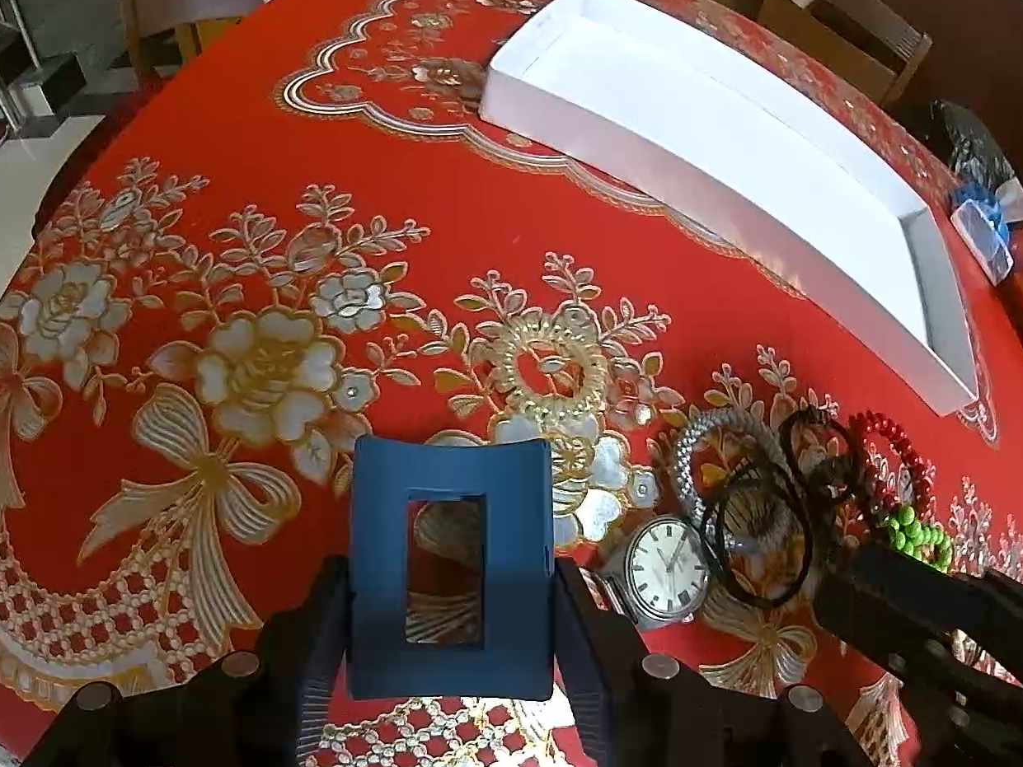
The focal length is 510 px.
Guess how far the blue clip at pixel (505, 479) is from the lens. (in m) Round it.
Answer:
Around 0.12 m
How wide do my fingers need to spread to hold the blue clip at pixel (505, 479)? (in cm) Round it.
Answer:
Around 5 cm
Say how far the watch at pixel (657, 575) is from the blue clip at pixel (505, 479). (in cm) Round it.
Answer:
Around 7 cm
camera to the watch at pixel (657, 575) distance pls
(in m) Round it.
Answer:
Around 0.15 m
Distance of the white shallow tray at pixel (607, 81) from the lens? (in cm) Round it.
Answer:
Around 24 cm
